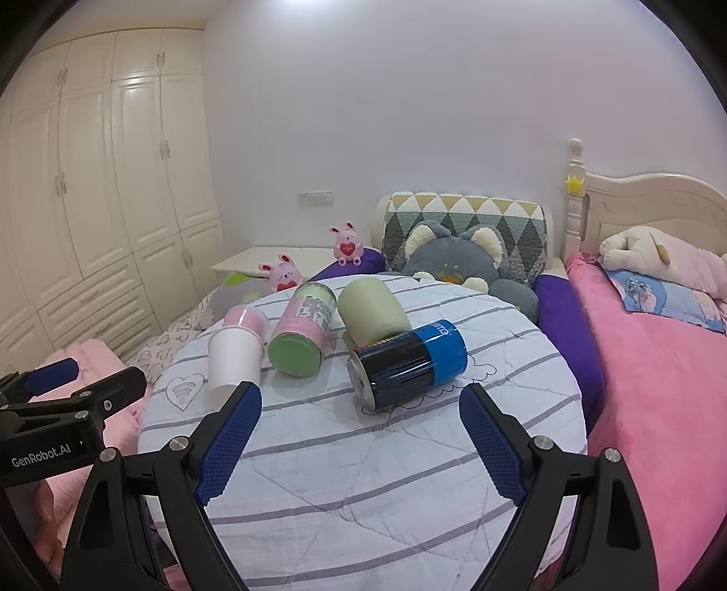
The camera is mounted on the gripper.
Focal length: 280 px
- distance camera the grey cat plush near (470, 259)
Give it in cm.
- 86 centimetres
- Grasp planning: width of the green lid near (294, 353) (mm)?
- 63 millimetres
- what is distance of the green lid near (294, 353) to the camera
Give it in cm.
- 30 centimetres
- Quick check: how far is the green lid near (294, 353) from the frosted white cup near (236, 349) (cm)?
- 6 centimetres
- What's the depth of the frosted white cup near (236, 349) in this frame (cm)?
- 28 centimetres
